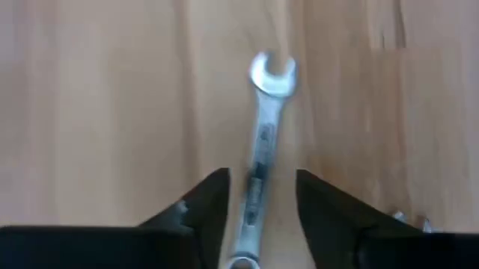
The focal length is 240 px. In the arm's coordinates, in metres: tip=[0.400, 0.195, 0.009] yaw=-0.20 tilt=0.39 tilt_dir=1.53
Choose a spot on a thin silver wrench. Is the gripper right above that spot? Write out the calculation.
Thin silver wrench: at (262, 150)
Spot straight below the gripper: (263, 173)
Gap right in the image ≈ -0.001 m
Gap up in the image ≈ 0.011 m
Image right, in the arm's axes = (cos(yaw), sin(yaw)) = (cos(-0.20), sin(-0.20)) = (0.980, -0.199)
Image up, in the arm's axes = (-sin(yaw), cos(yaw)) = (0.199, 0.980)
Move = gap right · image right + gap up · image up = -0.001 · (0.980, -0.199) + 0.011 · (0.199, 0.980) = (0.001, 0.011) m
Goal = tip + move = (0.400, 0.195) + (0.001, 0.011) = (0.401, 0.206) m
Distance to move = √(0.001² + 0.011²) = 0.011 m
Lined up (within 0.02 m)? 0.011 < 0.02, so yes
